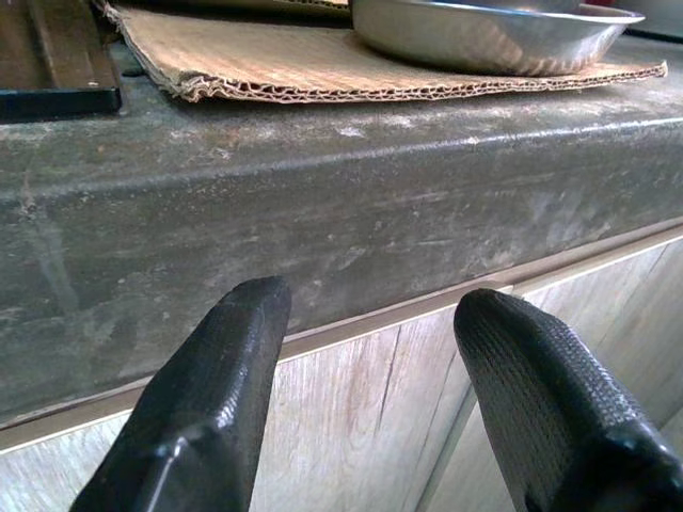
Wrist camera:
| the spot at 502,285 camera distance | 0.241 m |
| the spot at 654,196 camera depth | 0.264 m |
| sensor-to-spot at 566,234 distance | 0.237 m |
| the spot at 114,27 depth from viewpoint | 0.229 m |
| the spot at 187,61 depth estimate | 0.166 m |
